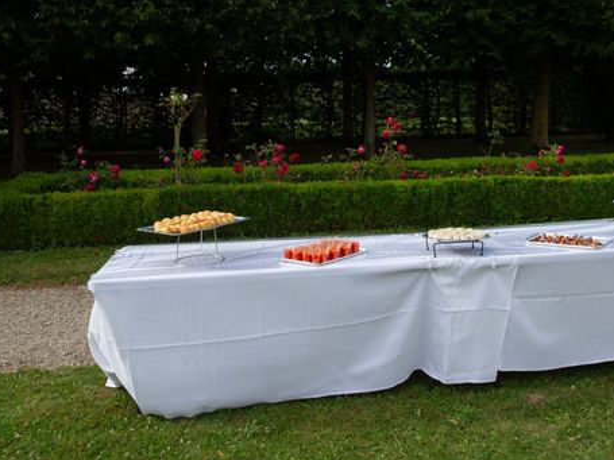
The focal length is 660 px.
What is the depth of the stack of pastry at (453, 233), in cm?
440.2
